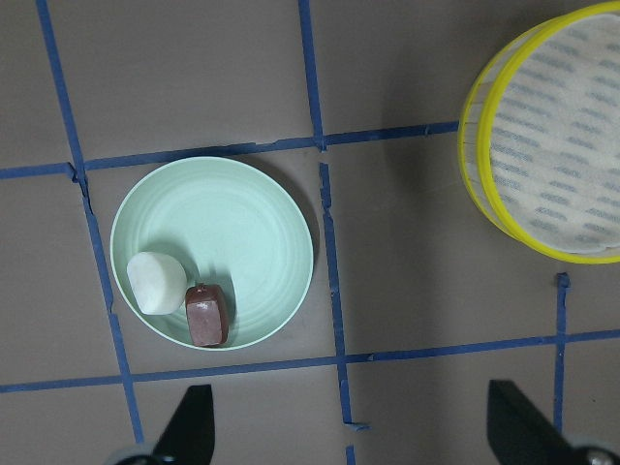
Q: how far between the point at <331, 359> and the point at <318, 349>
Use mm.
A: 20 millimeters
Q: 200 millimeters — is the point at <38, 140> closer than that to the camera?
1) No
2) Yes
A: 1
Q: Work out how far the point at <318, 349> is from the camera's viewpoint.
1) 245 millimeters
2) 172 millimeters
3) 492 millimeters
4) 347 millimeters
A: 3
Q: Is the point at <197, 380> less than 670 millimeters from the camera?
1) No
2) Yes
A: 2
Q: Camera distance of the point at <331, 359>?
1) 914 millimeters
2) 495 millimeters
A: 2
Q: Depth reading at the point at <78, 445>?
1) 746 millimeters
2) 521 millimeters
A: 2
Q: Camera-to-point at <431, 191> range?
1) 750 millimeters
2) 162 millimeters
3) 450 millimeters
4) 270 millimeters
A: 3
